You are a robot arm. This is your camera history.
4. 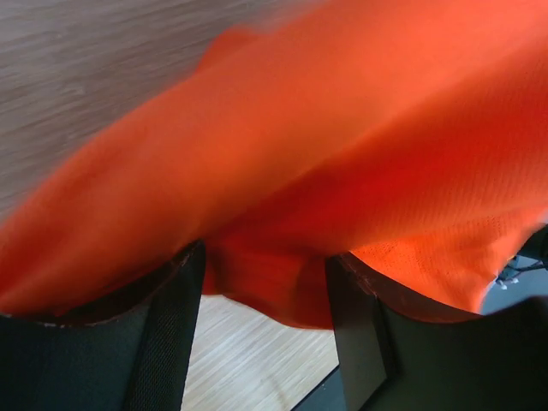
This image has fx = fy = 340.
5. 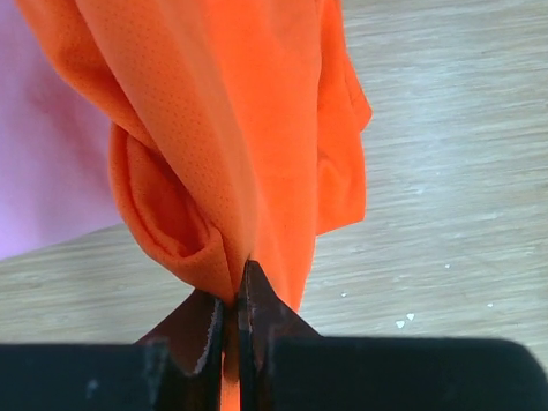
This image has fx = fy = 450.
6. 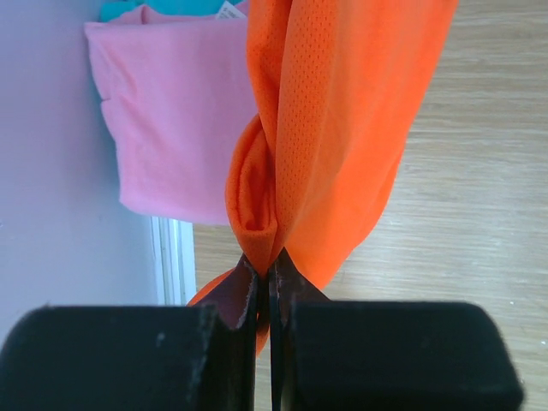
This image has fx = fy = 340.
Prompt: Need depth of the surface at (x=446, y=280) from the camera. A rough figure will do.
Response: I'd say 367 mm.

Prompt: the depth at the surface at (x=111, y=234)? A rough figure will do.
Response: 369 mm or so.

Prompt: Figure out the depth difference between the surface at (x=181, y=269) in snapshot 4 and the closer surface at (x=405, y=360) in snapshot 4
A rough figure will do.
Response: The surface at (x=181, y=269) in snapshot 4 is farther by 44 mm.

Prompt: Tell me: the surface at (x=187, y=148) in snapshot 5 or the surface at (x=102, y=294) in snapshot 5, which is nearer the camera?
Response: The nearer one is the surface at (x=187, y=148) in snapshot 5.

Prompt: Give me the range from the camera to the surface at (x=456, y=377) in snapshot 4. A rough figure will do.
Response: That's 54 mm.

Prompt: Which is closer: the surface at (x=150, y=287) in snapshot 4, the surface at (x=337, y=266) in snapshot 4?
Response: That's the surface at (x=150, y=287) in snapshot 4.

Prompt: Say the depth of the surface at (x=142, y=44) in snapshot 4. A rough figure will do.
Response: I'd estimate 233 mm.

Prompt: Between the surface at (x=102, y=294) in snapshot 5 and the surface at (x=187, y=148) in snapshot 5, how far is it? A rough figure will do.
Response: They're about 240 mm apart.

